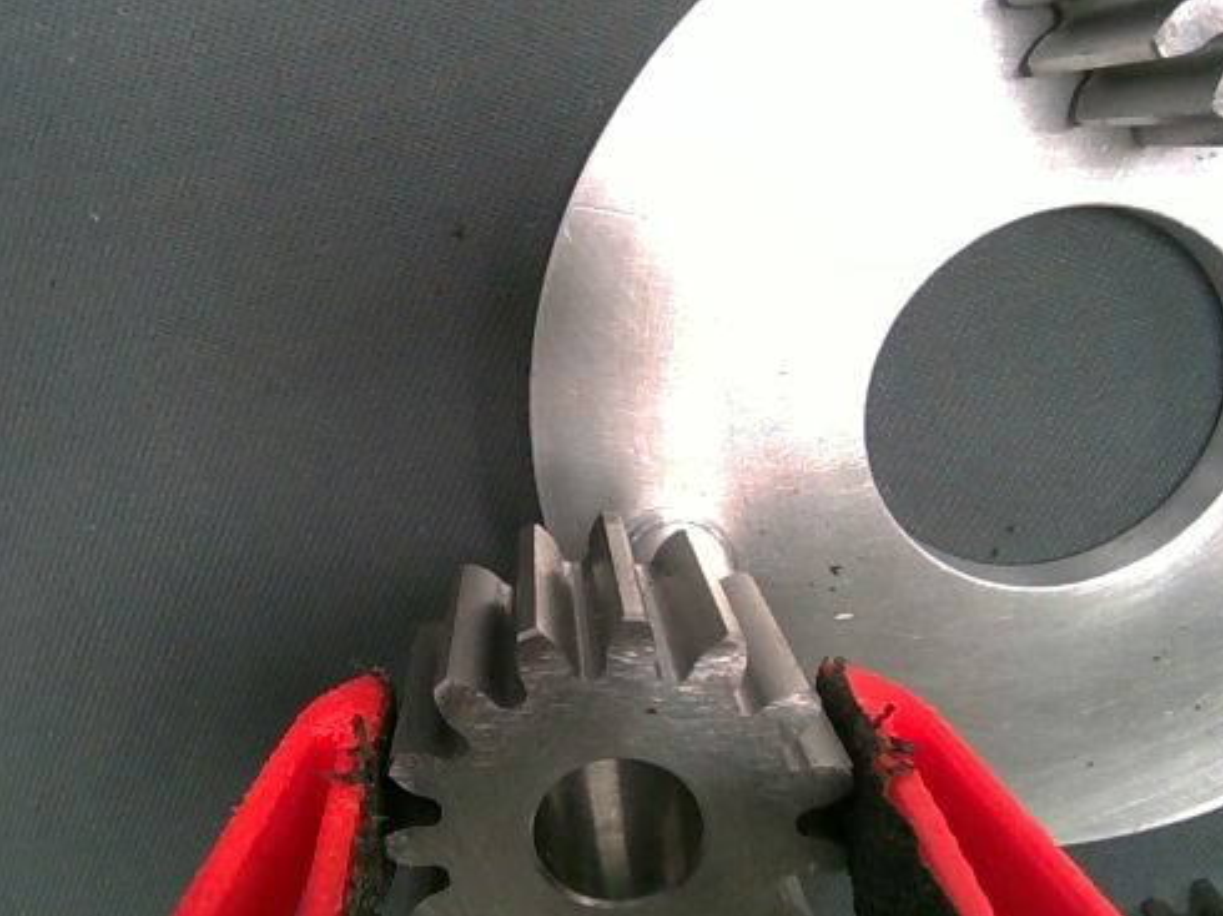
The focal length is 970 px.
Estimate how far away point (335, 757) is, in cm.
8.1
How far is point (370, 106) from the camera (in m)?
0.123
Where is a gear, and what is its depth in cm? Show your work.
Position in the image: (617, 737)
Opposite edges: (393, 759), (849, 772)
Span in pixels = √((849 − 393)² + (772 − 759)²) = 456 px
Actual span ≈ 3.9 cm
Depth = focal length × actual span / span in pixels = 970 × 3.9 / 456 = 8.3 cm
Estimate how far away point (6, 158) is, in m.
0.127
